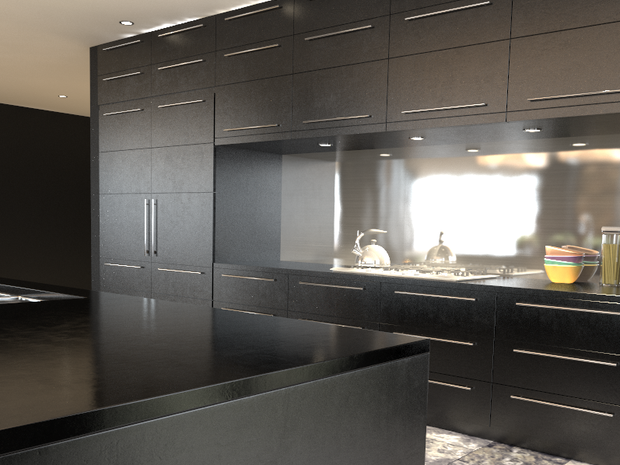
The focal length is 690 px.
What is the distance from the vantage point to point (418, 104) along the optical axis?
3.79 meters

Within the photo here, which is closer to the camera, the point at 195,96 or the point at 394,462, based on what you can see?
the point at 394,462

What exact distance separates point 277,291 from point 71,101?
529 centimetres

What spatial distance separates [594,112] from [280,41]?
2060 millimetres

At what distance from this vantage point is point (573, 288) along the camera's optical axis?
11.3ft

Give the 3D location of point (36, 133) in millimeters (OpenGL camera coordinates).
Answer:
(-3568, 1280, -9160)

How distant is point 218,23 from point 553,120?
8.10 feet

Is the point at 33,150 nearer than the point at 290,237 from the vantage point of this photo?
No

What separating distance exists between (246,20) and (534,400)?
3.00 meters

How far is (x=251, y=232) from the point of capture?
5142mm

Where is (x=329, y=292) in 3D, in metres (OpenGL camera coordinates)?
(0.12, -0.37, -4.17)

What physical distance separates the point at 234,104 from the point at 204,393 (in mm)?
3880

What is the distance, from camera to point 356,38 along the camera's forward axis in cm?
406

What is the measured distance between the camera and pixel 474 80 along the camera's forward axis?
357cm

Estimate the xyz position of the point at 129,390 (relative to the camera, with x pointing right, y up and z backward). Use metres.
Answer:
(-0.26, -0.23, -0.98)

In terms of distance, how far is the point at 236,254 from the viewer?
502 centimetres

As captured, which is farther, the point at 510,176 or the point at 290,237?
the point at 290,237

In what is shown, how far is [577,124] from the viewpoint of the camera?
11.4 ft

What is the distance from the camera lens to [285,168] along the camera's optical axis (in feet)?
17.6

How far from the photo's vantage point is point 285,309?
174 inches

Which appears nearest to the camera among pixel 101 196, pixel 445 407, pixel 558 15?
pixel 558 15

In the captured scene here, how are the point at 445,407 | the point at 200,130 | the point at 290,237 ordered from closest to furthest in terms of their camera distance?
1. the point at 445,407
2. the point at 200,130
3. the point at 290,237

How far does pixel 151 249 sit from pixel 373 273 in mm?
2030
